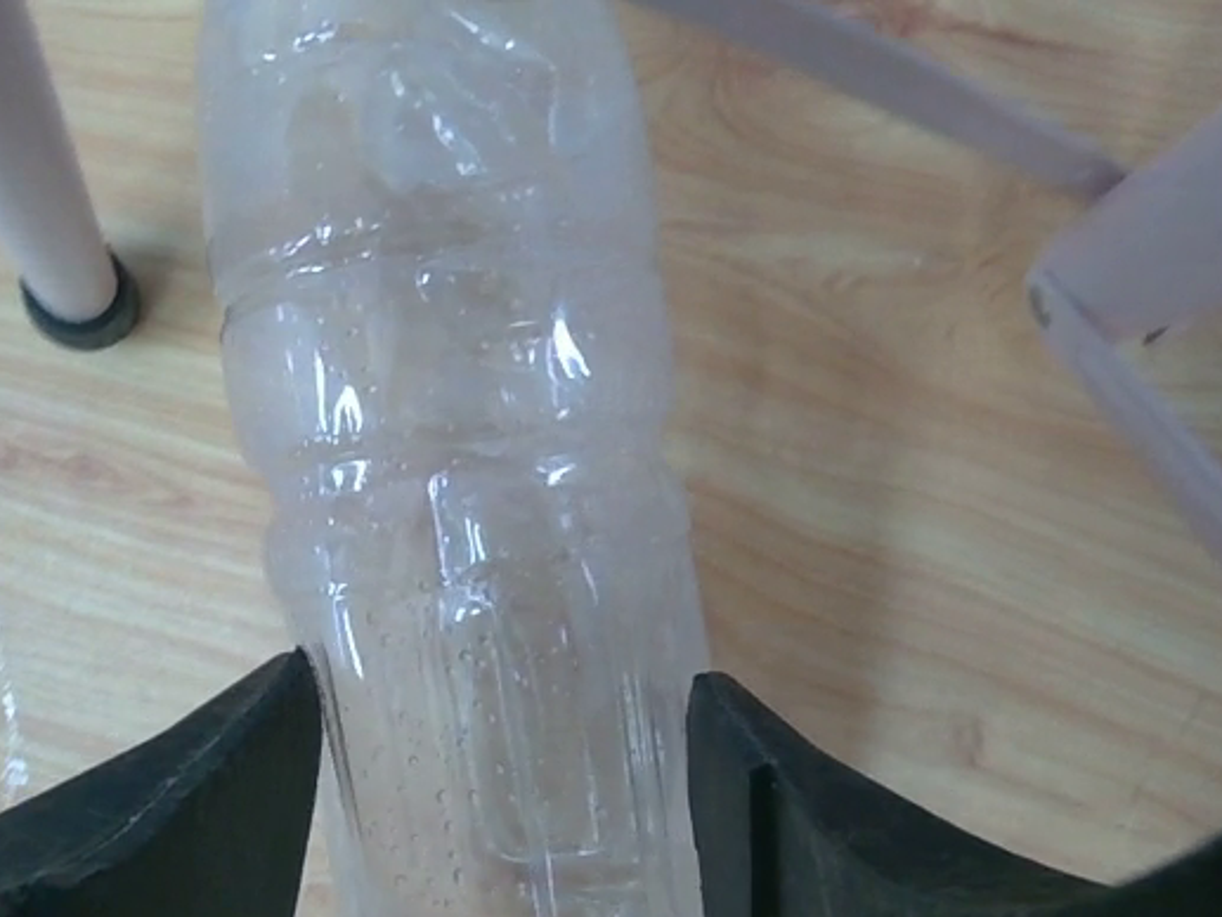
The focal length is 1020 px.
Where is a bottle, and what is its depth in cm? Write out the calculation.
Position in the image: (431, 225)
Edge pixels: (273, 585), (689, 536)
Size in pixels = sqrt((689 - 273)**2 + (585 - 536)**2) = 419 px
Actual size ~ 6.8 cm
Distance from the camera = focal length * actual size / size in pixels = 1020 * 6.8 / 419 = 16.6 cm
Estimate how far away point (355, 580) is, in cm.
15.4
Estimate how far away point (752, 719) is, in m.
0.12
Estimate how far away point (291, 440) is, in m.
0.16
